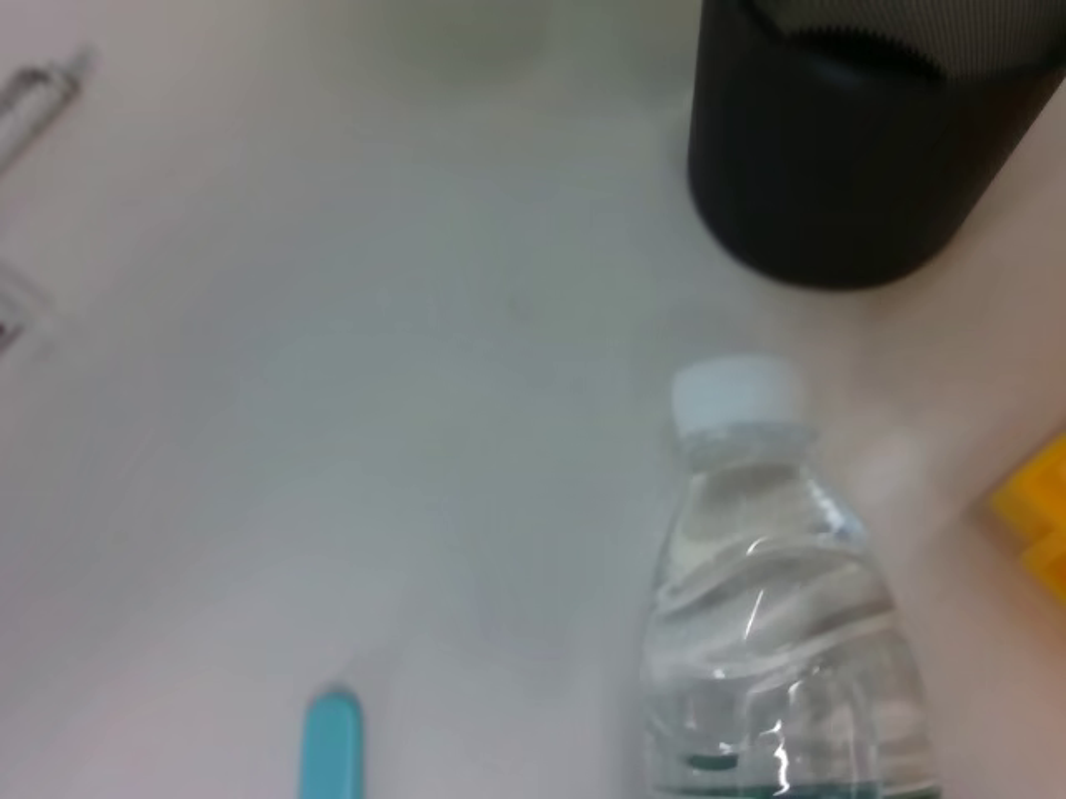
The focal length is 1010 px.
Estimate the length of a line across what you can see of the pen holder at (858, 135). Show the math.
Actual span ≈ 7.6 cm
Edge pixels: (690, 144), (1016, 144)
Span in pixels = 1016 − 690 = 326 px
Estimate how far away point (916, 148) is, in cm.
20.8
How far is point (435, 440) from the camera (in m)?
0.275
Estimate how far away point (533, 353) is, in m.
0.280
